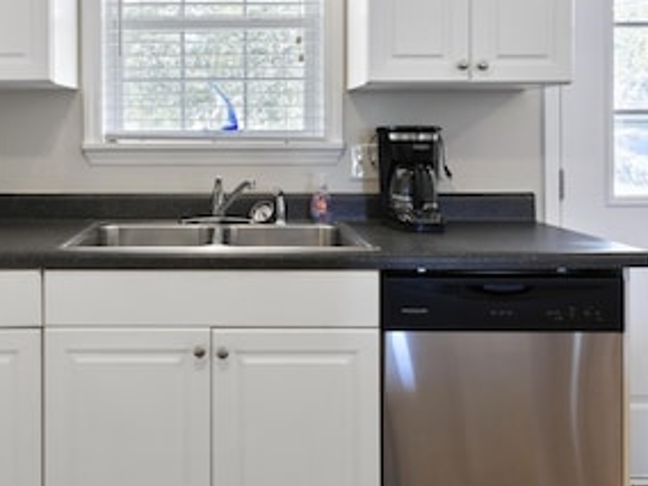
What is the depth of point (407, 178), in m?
2.248
